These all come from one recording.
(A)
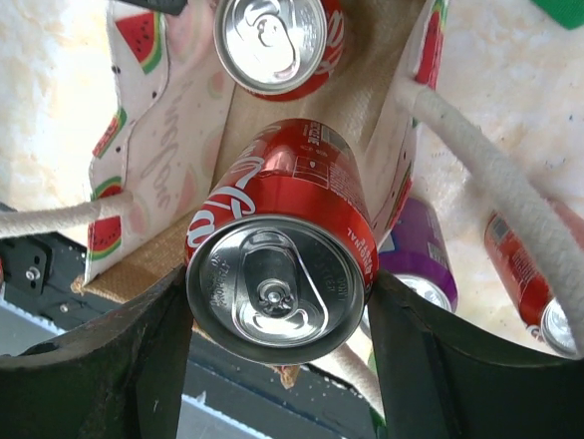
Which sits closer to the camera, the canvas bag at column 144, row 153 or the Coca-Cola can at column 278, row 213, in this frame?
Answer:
The Coca-Cola can
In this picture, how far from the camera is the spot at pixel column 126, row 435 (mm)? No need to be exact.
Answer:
~78 mm
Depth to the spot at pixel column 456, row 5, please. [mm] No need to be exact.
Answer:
~255 mm
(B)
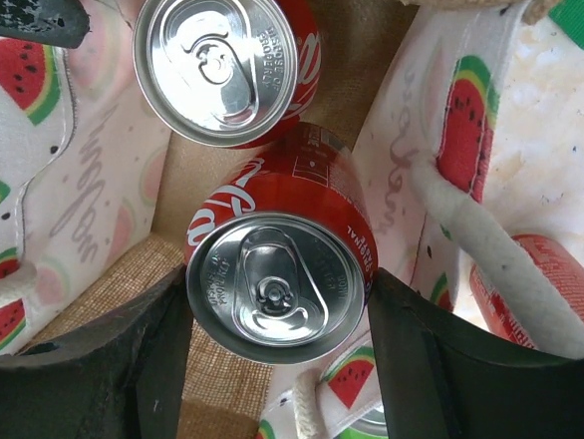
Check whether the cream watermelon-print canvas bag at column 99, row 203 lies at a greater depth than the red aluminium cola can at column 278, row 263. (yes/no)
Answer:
Yes
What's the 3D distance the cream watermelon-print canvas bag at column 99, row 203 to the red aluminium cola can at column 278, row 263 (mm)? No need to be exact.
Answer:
~136 mm
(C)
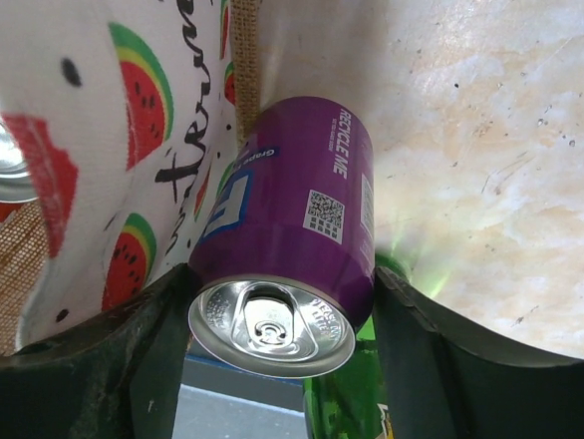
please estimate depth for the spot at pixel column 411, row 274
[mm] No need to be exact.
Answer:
~260 mm
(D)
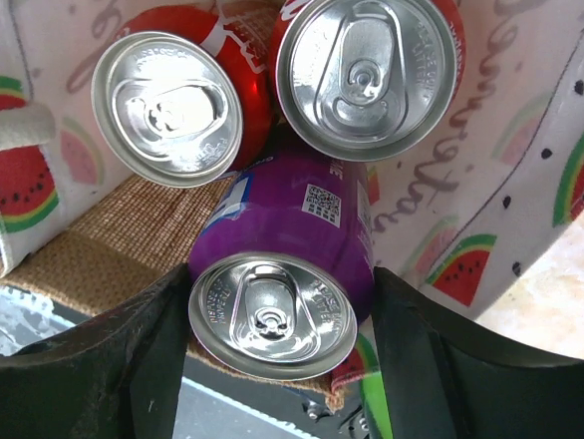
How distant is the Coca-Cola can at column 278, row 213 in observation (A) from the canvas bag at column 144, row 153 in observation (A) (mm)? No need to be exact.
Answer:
~147 mm
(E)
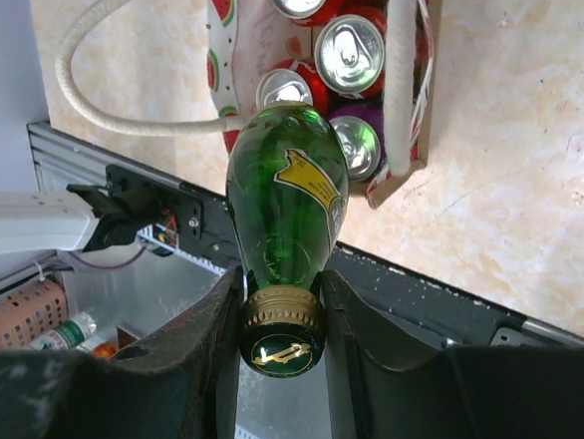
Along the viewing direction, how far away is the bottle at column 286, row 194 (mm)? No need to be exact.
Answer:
~150 mm
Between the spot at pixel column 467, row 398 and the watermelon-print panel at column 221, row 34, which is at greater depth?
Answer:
The watermelon-print panel at column 221, row 34
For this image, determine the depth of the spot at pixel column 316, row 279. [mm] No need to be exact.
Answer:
~138 mm
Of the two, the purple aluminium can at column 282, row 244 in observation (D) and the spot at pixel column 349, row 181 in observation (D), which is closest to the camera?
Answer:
The purple aluminium can at column 282, row 244 in observation (D)
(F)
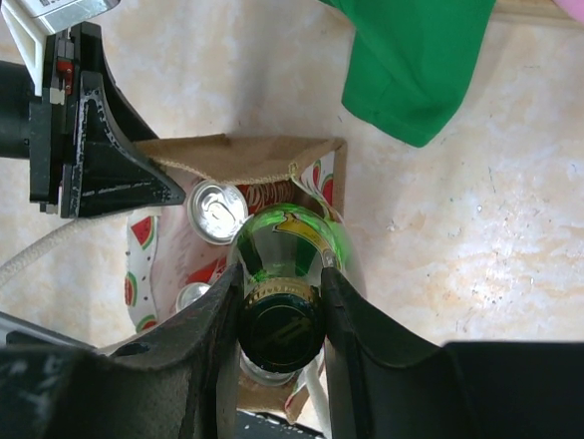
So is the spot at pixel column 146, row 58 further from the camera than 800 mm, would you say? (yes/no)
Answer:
No
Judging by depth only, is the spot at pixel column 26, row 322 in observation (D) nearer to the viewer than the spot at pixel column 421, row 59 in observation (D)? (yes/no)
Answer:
No
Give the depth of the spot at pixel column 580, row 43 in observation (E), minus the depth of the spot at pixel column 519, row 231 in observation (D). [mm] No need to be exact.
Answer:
190 mm
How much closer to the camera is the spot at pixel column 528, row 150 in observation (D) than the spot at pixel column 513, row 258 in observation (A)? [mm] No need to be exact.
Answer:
128 mm
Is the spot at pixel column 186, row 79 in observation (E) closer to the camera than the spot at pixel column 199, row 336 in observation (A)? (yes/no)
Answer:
No
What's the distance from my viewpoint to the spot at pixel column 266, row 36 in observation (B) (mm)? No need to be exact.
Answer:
~119 mm
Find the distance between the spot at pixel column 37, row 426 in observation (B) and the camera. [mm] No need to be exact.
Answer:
~55 mm
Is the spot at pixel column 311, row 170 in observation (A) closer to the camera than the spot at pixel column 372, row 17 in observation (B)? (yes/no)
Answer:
Yes
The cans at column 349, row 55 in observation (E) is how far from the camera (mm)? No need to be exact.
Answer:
~283 mm
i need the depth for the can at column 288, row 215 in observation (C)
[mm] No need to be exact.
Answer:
~119 mm
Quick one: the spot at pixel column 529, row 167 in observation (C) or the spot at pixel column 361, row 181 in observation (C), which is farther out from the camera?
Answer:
The spot at pixel column 529, row 167 in observation (C)
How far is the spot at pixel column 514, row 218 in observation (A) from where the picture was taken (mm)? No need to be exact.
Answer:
~98 mm
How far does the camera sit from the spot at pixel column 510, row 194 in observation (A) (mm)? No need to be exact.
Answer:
~100 mm
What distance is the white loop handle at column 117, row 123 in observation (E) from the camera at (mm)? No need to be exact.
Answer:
~270 mm
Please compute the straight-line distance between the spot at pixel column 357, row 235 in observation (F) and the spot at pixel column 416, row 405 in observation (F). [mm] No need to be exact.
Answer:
~364 mm
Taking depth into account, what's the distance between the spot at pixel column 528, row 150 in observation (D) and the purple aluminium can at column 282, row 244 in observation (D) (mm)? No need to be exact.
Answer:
~78 mm
